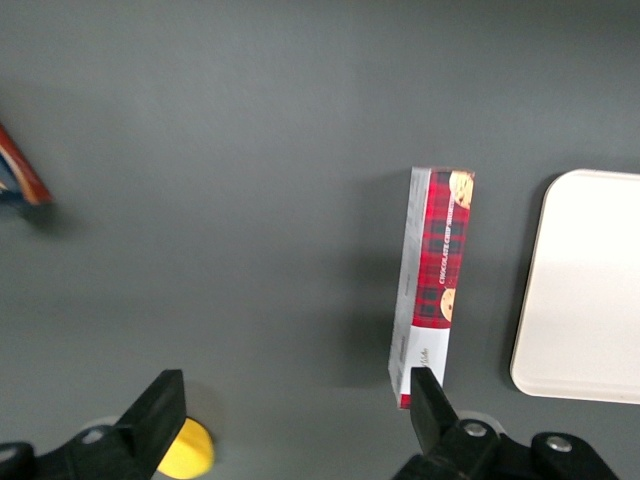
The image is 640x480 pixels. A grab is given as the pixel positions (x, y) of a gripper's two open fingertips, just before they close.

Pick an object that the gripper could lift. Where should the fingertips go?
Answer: [[386, 277], [468, 281]]

